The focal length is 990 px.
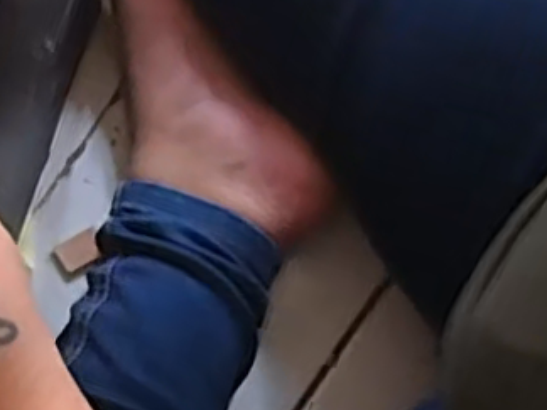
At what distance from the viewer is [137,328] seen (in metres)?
0.450

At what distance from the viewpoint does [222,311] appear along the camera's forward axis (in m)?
0.462

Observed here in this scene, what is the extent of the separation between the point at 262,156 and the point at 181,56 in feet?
0.212

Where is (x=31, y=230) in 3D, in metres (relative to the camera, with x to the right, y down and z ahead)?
(-0.131, 0.013, 0.519)

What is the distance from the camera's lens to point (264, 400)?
51.8 centimetres

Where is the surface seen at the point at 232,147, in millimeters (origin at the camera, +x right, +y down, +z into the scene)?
(-22, -28, 488)

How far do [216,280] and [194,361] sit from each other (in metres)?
0.040

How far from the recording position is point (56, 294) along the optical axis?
51.2 cm

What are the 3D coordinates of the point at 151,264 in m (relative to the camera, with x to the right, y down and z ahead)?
(-0.059, 0.028, 0.466)

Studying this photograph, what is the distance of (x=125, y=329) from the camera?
0.447 metres

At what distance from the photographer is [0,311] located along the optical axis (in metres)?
0.268

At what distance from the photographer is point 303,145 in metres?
0.484

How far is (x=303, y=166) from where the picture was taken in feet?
1.589

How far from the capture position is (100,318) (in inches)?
17.83
